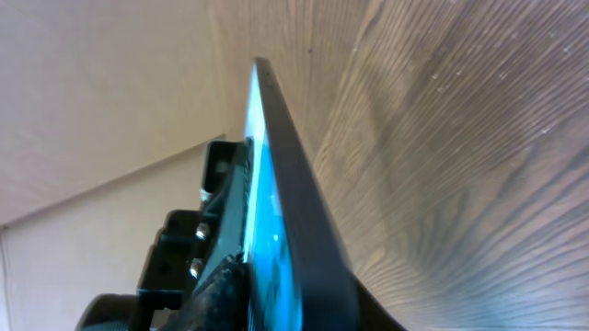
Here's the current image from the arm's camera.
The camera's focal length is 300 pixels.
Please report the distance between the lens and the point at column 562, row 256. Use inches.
8.3 inches

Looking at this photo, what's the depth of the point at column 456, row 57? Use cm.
20.9 centimetres

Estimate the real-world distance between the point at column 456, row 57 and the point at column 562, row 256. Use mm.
161 millimetres

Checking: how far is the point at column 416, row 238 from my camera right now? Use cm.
34.3 centimetres

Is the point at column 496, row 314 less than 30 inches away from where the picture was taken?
yes

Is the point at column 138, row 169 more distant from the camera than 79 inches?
no

